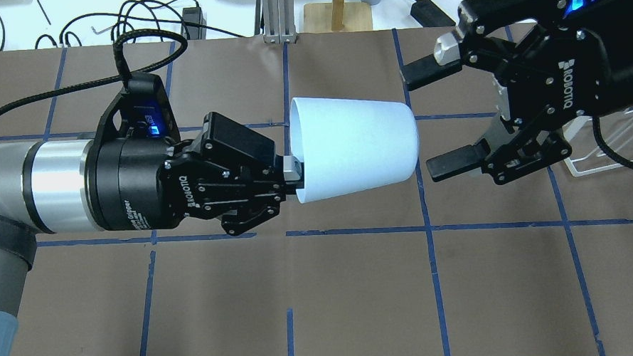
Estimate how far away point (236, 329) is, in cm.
81.9
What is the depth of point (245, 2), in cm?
123.1
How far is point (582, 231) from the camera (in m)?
0.86
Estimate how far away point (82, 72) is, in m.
1.06
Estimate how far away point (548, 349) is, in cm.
77.6
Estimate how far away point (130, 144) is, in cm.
38.5
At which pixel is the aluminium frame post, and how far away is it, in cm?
(279, 1), 97.3 cm
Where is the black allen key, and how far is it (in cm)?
(40, 6), 128.1 cm
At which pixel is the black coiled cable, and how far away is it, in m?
(134, 10), 1.220 m
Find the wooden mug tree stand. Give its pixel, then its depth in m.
(339, 15), 1.146 m
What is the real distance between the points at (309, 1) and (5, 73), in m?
0.72
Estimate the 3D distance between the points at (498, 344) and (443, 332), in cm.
8.6
